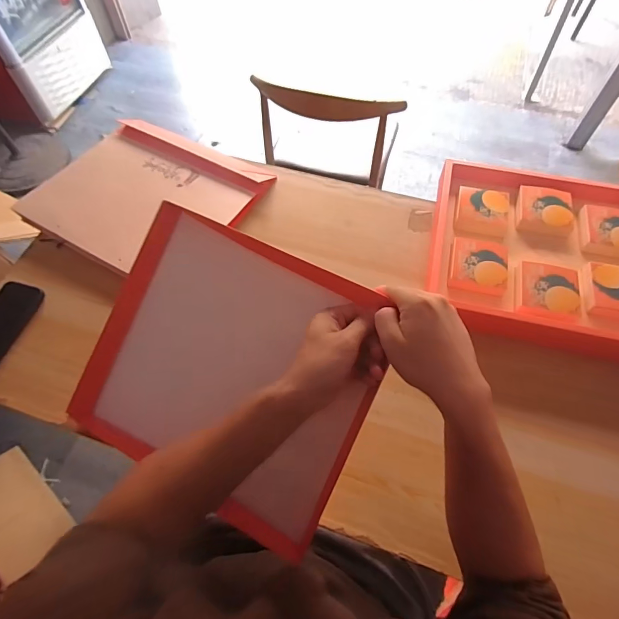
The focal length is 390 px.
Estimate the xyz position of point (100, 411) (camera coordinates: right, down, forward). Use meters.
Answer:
(-0.291, 0.142, 0.535)

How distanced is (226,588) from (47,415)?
0.396 m

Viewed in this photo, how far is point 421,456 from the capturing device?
51.3 cm

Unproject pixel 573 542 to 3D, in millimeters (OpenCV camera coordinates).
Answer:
(332, 293, 484)

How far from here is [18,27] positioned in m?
1.851

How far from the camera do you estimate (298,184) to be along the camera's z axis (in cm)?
78.8

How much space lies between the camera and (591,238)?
637 millimetres

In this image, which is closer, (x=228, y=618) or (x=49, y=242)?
(x=228, y=618)

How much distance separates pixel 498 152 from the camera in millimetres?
1987

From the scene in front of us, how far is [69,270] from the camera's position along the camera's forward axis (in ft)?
2.265

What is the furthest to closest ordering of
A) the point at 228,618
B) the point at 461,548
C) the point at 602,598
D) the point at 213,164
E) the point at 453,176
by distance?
the point at 213,164
the point at 453,176
the point at 602,598
the point at 461,548
the point at 228,618

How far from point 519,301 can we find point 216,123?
1.952 meters

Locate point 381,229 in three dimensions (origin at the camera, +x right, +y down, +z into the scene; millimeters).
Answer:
(137, -152, 731)

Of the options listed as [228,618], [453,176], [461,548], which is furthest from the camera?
[453,176]

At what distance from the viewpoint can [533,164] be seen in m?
1.940

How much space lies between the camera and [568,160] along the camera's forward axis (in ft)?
6.498

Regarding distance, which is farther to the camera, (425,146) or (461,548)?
(425,146)

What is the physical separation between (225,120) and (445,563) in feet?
7.149

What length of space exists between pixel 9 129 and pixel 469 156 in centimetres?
254.1

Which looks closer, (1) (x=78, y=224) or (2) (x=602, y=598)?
(2) (x=602, y=598)

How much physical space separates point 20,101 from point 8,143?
467mm

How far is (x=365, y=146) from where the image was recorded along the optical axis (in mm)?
1318

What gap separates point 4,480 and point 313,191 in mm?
1223
